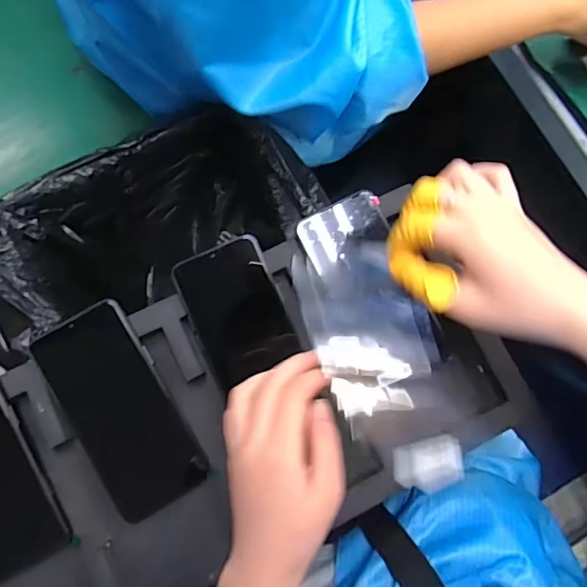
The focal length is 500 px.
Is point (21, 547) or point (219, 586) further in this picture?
point (21, 547)

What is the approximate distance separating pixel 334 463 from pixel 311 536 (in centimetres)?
4.3

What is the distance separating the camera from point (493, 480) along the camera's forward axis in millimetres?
523

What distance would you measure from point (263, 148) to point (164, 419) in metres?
0.300

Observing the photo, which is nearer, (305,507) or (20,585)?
(305,507)

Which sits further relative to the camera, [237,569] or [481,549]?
[481,549]

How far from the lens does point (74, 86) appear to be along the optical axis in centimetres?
67.9

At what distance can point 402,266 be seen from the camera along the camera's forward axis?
1.032 ft

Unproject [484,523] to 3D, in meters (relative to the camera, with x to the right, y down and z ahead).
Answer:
(0.171, 0.202, 0.465)

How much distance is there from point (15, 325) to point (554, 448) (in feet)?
3.453

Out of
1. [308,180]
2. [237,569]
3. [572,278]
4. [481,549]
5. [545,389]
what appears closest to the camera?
[572,278]

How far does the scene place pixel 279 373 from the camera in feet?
1.112

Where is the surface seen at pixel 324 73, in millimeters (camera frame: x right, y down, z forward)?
(22, -156, 341)

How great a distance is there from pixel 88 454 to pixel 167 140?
0.342 meters

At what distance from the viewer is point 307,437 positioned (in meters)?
0.326

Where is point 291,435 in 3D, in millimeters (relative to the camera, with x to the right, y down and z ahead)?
(-1, 86, 320)

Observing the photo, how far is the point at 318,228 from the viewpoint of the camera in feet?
1.392

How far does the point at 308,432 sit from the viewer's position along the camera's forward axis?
327 mm

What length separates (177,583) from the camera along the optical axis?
0.408 meters

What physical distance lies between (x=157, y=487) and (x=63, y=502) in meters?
0.072

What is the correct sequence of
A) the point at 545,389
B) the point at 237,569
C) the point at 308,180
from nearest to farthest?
the point at 237,569 < the point at 308,180 < the point at 545,389

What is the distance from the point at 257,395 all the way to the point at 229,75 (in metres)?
0.219

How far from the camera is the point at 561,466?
3.553 ft
